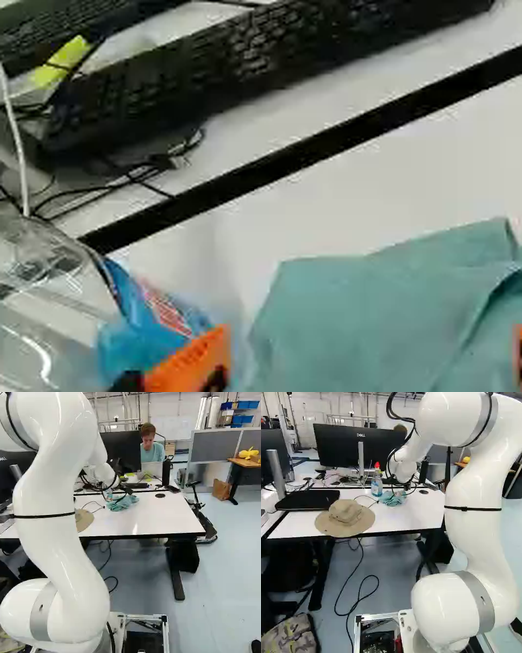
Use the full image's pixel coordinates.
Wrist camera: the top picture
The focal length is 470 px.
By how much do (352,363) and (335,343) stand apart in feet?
0.058

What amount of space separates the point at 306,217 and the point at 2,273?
0.205 metres

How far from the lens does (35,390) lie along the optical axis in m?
0.224

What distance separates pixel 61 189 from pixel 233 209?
185 mm

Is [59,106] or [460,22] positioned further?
[59,106]

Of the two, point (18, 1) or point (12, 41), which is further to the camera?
point (18, 1)

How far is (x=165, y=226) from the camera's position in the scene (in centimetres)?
42.7

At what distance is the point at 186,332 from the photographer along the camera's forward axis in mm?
285

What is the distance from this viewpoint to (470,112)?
13.83 inches

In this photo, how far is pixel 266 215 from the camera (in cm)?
38.1

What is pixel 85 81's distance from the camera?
0.543 metres

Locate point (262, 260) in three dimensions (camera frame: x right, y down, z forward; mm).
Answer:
(2, 49, 357)

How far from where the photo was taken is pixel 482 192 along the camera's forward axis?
308mm

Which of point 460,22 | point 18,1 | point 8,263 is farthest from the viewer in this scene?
point 18,1

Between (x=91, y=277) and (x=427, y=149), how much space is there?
0.247m

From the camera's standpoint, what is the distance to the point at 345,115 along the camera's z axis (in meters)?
0.406

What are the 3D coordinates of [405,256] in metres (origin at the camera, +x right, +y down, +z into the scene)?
(0.091, 0.038, 0.283)
